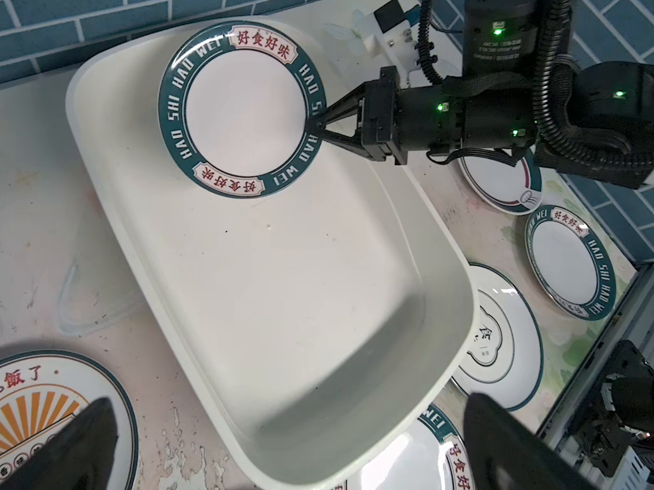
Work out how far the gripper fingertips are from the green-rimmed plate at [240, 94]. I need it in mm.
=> 331 mm
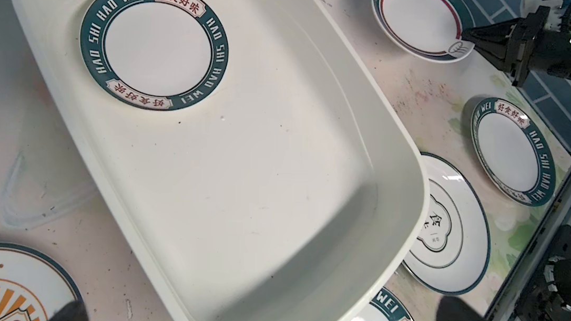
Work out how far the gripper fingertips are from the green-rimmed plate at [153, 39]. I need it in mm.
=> 399 mm
